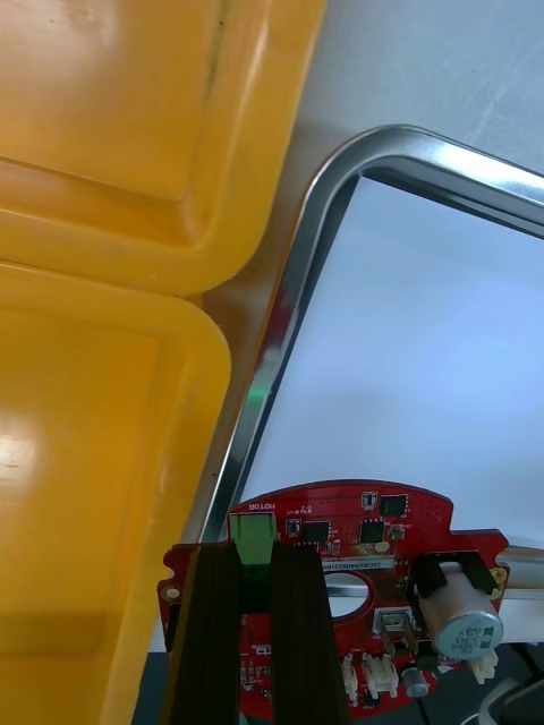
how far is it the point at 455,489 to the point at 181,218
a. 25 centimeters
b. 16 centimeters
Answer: a. 25 centimeters
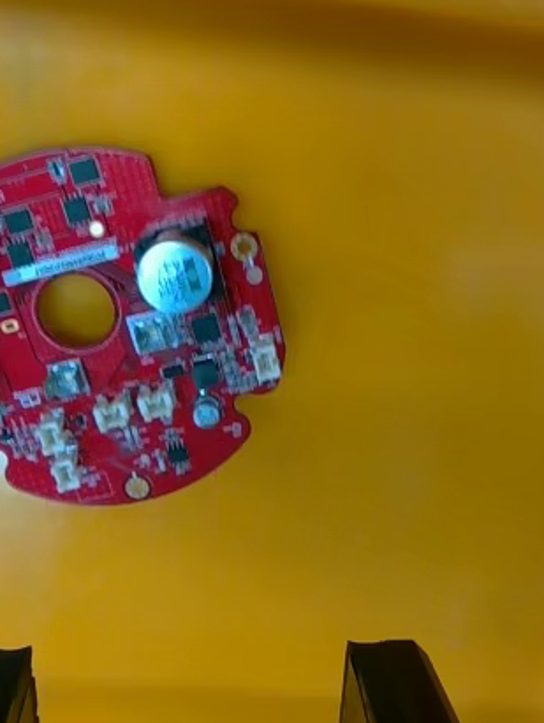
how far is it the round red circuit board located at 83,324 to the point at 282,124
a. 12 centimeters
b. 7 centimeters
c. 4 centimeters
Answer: b. 7 centimeters
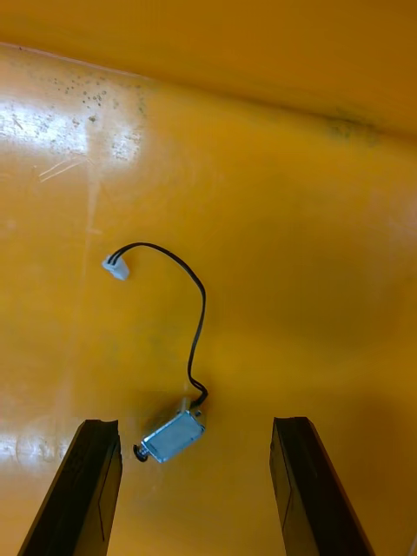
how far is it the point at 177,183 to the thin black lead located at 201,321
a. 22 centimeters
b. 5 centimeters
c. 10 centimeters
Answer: b. 5 centimeters
